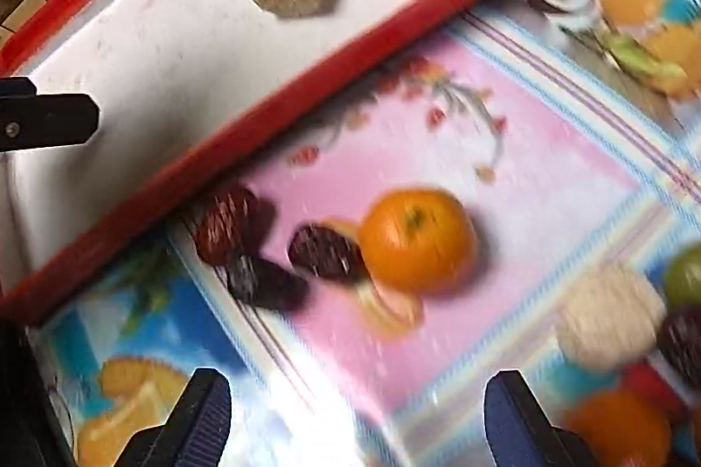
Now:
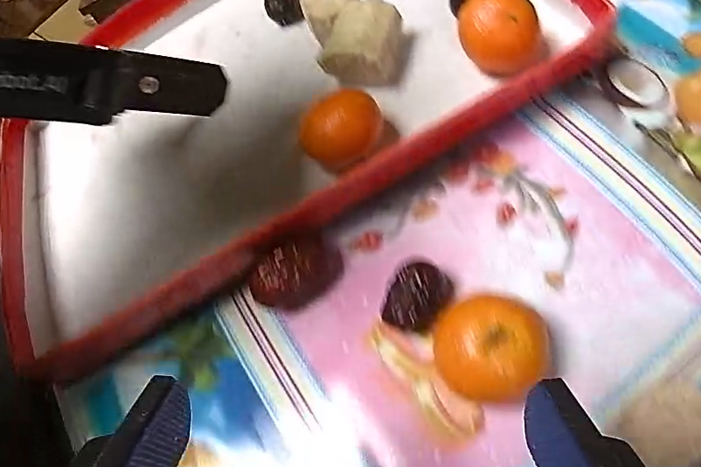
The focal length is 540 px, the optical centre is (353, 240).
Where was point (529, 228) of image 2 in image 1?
[457, 128]
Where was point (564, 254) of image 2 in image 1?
[493, 149]
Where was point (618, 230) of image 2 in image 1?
[546, 124]
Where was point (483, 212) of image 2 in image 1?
[413, 118]
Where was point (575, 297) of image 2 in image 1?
[506, 188]
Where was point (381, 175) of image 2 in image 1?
[310, 90]
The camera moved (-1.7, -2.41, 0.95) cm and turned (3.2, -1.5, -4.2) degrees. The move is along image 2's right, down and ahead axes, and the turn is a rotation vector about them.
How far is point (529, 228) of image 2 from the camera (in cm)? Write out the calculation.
Same point in image 1: (457, 128)
Lens distortion: small
Without the rotation = (457, 128) rotated by (-3.2, 1.5, 4.2) degrees = (477, 167)
Disparity in y = 167 - 228 = -61 px
Pixels from centre = 167 - 240 = -73 px
Depth = (focal length · move down - pixels from centre · move ahead) / disparity = (540 · (-2.41) - (-73) · 0.95) / (-61) = (-1301.4 - (-69.35)) / (-61) = -1232.05 / (-61) = 20.2 cm
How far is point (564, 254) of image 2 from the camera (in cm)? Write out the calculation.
Same point in image 1: (493, 149)
Lens distortion: too large to triangulate
Depth ≈ 18.5 cm
